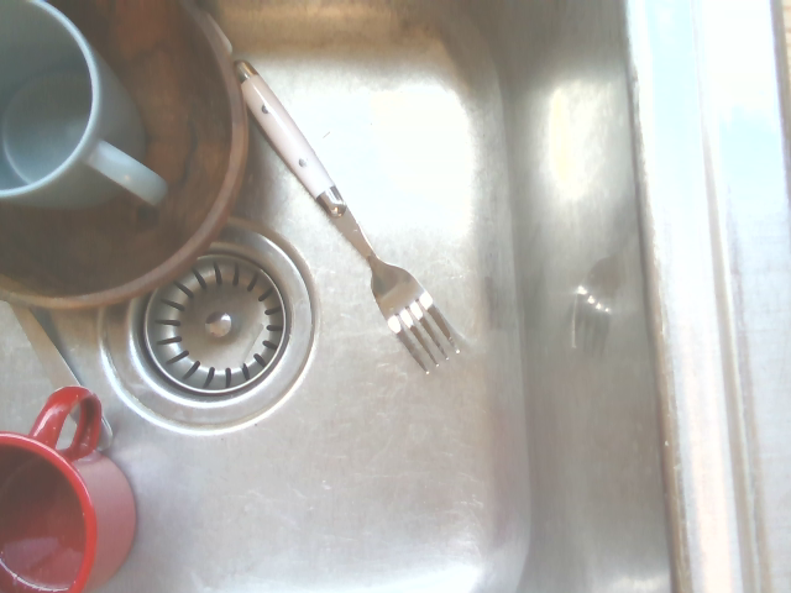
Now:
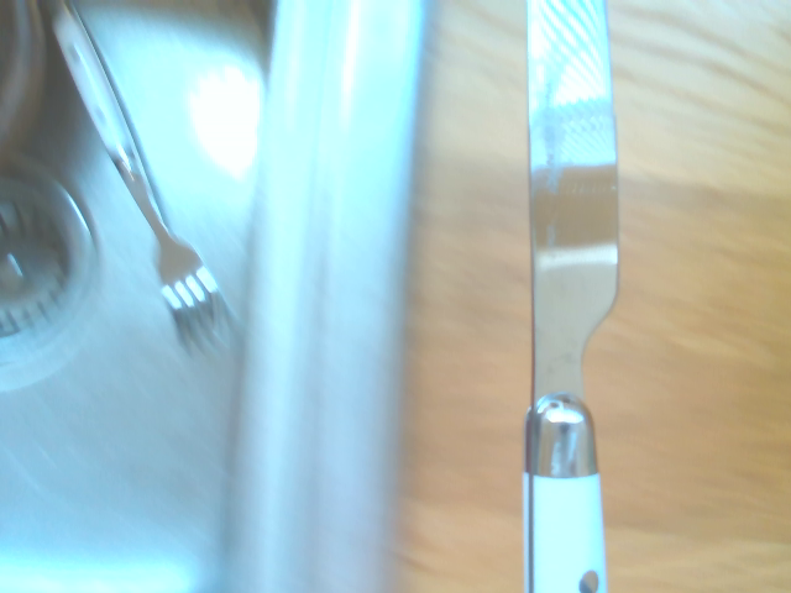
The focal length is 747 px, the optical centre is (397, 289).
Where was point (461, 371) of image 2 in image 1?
out of view
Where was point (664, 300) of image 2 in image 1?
out of view
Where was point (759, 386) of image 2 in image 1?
out of view
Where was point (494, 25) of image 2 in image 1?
out of view
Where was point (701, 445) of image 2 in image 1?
out of view
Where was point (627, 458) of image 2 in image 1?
out of view
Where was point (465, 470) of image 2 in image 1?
out of view
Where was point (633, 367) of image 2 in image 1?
out of view
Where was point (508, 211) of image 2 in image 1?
out of view
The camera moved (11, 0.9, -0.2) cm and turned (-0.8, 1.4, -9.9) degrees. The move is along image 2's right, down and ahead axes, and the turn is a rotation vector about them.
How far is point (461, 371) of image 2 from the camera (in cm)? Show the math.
Same point in image 1: out of view, so can't triangulate
Estimated depth ≈ 21.1 cm
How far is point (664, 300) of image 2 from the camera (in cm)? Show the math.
Same point in image 1: out of view, so can't triangulate
Estimated depth ≈ 21.2 cm
